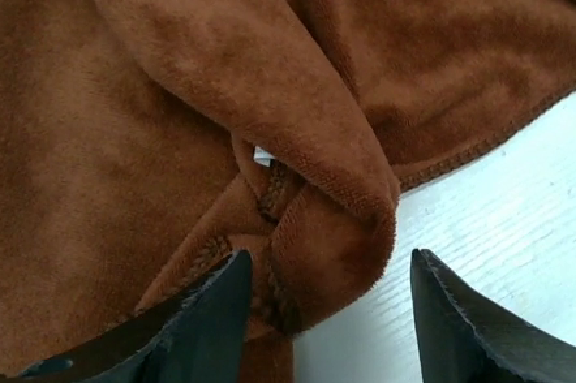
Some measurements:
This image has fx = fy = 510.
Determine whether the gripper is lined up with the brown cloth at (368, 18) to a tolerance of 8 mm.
No.

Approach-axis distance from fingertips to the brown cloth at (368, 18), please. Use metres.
0.103

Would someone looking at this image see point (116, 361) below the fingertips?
Yes.

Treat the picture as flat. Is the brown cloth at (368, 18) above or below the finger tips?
Above.

